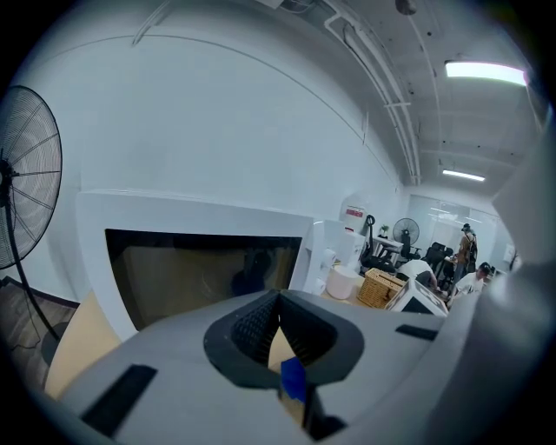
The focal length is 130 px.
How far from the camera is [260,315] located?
3.07 inches

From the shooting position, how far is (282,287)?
23.6 centimetres

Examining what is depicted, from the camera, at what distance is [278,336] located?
230 mm

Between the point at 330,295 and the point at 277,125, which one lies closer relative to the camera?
the point at 330,295

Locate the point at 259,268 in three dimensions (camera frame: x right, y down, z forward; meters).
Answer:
(-0.029, 0.068, 0.196)

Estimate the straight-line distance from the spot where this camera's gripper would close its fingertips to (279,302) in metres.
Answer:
0.02

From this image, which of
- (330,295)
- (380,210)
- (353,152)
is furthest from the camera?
(380,210)

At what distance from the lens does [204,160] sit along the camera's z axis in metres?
0.68

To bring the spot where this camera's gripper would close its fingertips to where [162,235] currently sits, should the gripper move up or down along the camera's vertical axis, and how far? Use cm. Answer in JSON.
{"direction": "up", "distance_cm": 4.1}

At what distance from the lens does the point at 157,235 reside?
4.43 inches

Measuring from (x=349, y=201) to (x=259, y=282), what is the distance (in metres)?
1.62

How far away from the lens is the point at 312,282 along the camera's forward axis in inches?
9.50

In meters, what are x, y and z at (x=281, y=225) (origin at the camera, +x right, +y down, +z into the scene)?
(0.006, 0.002, 0.193)

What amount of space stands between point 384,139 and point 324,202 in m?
2.31

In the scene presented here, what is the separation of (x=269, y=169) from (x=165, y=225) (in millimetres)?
900

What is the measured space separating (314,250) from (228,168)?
77.0 centimetres

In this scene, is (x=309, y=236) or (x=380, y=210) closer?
(x=309, y=236)

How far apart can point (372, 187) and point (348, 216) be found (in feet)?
3.35

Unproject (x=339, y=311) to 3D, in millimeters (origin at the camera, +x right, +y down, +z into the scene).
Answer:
(37, 52, 66)

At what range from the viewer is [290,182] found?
1038mm

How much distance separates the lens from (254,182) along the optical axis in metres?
0.88

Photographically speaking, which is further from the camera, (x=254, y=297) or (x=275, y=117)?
(x=275, y=117)

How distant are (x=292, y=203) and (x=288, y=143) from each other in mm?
493

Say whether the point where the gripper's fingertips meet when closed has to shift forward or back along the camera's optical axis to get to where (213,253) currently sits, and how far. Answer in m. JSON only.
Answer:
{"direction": "forward", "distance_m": 0.043}

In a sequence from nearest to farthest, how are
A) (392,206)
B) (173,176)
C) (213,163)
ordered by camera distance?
(173,176) < (213,163) < (392,206)

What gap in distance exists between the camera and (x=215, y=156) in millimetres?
701

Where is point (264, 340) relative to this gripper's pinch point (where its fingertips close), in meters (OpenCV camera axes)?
(-0.018, 0.033, -0.031)
